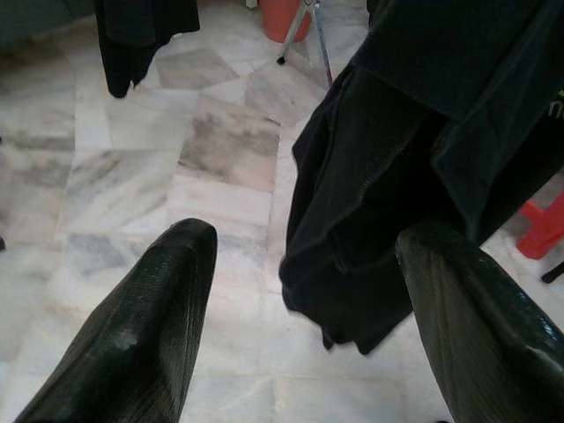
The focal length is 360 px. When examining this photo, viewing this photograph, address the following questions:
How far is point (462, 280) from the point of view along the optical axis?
2.74 inches

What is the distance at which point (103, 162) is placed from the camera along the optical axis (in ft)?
3.542

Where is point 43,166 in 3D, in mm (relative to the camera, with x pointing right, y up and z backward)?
(-740, 129, -1073)

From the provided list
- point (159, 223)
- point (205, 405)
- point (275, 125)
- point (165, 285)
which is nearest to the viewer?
point (165, 285)

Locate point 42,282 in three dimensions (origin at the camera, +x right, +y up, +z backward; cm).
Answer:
(-60.1, -18.0, -86.8)

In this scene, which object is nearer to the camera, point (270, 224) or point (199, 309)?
point (199, 309)

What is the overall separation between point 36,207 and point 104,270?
1.017ft

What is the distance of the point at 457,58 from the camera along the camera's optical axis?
0.122 m

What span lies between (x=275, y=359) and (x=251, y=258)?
248 mm

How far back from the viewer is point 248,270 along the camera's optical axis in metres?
0.891

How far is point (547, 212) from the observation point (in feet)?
2.792

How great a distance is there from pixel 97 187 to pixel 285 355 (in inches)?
27.99

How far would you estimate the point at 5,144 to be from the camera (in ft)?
3.686

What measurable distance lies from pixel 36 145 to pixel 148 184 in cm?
42.4

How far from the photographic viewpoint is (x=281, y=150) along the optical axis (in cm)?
111.0

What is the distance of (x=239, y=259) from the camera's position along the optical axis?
0.907m

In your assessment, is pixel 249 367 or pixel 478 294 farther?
pixel 249 367

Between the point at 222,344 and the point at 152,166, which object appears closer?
the point at 222,344

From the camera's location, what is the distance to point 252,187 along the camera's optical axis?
1028mm

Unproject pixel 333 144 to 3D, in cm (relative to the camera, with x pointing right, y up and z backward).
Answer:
(2.8, 4.0, -21.8)

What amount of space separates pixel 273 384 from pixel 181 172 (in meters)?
0.635

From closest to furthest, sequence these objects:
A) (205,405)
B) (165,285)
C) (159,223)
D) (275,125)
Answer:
1. (165,285)
2. (205,405)
3. (159,223)
4. (275,125)

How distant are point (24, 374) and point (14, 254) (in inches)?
12.36
